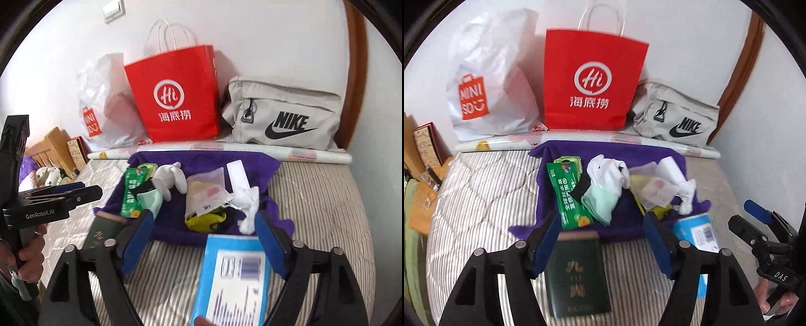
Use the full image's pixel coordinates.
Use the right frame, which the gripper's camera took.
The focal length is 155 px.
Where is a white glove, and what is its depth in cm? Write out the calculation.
Pixel: (608, 175)
Opposite edges: (595, 218), (614, 159)
Span in the image = √((614 − 595)² + (218 − 159)²) = 62 px
Physical span ≈ 11.1 cm
Depth = focal length × physical span / span in the image = 155 × 11.1 / 62 = 27.8 cm
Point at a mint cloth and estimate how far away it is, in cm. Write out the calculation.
Pixel: (601, 200)
Opposite edges: (595, 219), (614, 159)
Span in the image = √((614 − 595)² + (219 − 159)²) = 63 px
Physical span ≈ 11.2 cm
Depth = focal length × physical span / span in the image = 155 × 11.2 / 63 = 27.6 cm
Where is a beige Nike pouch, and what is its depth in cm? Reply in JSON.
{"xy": [678, 118], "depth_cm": 39.0}
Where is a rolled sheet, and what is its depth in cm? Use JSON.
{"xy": [581, 136], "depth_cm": 35.0}
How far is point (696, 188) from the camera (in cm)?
38.1
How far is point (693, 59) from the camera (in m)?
0.359
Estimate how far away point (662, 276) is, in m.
0.224
